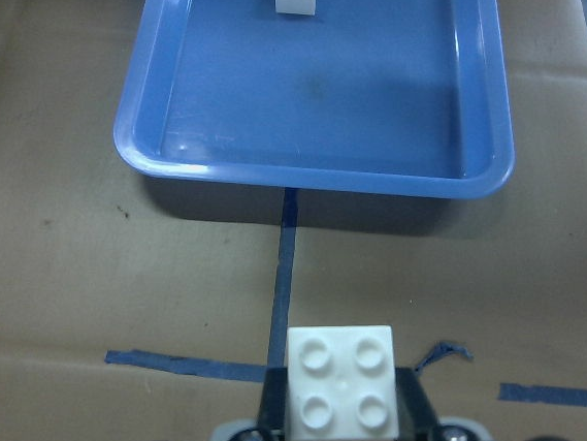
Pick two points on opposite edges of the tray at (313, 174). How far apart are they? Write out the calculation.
True span ≈ 26.2 cm
Edges: (124, 87), (506, 87)
Span in pixels = 506 - 124 = 382 px
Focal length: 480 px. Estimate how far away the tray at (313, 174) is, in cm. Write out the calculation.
Depth = focal length × true span / span in pixels = 480 × 26.2 / 382 = 32.9 cm
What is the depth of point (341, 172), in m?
0.300
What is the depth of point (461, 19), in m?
0.383
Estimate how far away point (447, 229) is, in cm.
32.3
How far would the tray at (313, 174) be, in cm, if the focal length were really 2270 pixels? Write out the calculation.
Depth = focal length × true span / span in pixels = 2270 × 26.2 / 382 = 155.7 cm
